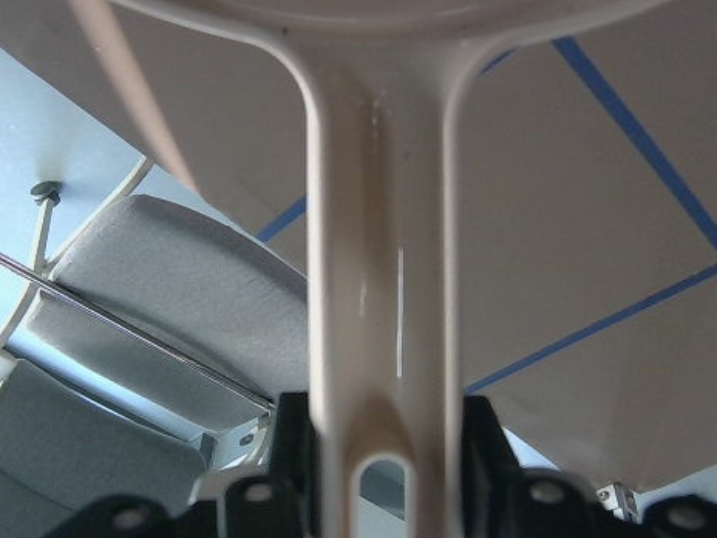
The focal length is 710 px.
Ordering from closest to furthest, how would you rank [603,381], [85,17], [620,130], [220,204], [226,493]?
[226,493], [85,17], [620,130], [220,204], [603,381]

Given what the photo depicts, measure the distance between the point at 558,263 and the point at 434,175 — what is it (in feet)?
1.197

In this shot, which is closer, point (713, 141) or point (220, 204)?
point (713, 141)

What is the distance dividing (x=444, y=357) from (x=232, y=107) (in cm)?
31.8

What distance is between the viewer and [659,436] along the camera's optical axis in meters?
0.605

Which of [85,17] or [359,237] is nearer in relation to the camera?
[359,237]

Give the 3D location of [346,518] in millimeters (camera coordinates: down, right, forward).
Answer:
(49, -2, 141)

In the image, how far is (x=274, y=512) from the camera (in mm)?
101

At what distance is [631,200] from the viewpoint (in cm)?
45.5

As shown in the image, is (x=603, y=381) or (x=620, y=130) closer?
(x=620, y=130)

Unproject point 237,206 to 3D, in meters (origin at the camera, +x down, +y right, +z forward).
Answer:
(-0.042, -0.081, 0.474)

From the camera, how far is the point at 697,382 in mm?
560

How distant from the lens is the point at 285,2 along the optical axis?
0.561 ft

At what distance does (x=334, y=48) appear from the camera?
0.144 m

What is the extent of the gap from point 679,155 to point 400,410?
35.6cm

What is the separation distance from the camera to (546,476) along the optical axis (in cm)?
11.2

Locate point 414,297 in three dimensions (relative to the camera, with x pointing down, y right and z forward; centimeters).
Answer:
(0.6, 1.1, 14.3)

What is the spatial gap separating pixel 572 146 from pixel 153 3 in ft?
1.098

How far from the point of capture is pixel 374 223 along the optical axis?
144mm

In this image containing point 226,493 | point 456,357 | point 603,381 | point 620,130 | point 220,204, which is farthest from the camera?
point 603,381

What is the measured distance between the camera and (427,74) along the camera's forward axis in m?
0.146

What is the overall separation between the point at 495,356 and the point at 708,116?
0.734 ft

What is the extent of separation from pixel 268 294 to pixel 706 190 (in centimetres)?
66.0
